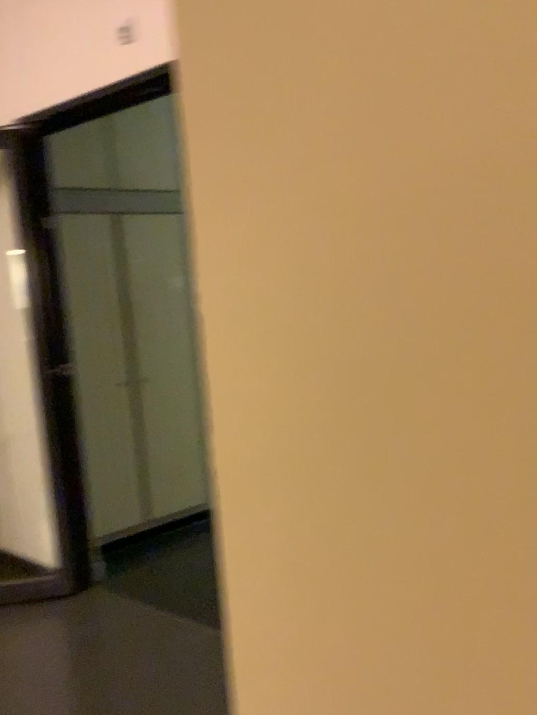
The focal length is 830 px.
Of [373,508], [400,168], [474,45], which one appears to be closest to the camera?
[474,45]

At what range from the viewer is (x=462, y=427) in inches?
30.1

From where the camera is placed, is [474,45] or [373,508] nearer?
[474,45]

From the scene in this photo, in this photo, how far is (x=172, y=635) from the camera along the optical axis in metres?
3.38

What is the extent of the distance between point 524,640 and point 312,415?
1.00 ft

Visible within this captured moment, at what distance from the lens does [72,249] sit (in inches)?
175

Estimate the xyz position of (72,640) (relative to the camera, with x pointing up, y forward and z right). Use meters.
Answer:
(-1.18, 3.41, -0.82)

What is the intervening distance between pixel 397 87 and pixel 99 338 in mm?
3793

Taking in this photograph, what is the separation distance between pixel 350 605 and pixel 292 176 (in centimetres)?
46

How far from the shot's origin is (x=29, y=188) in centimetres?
413

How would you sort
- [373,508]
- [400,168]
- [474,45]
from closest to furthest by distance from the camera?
[474,45]
[400,168]
[373,508]

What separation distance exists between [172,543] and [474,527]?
3.88 meters

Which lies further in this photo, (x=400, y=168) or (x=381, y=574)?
(x=381, y=574)

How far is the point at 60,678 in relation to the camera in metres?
3.07

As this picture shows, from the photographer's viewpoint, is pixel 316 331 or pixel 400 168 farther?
pixel 316 331

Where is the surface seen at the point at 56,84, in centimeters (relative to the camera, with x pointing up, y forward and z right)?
(113, 348, -88)

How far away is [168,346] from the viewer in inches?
181

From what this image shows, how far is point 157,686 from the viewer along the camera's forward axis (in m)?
2.94

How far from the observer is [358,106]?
0.80 metres

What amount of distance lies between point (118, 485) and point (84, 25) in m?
2.17

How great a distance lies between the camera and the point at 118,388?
4309mm

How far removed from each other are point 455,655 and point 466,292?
0.36 metres

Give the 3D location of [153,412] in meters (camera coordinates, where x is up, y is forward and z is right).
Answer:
(-0.30, 4.49, -0.62)
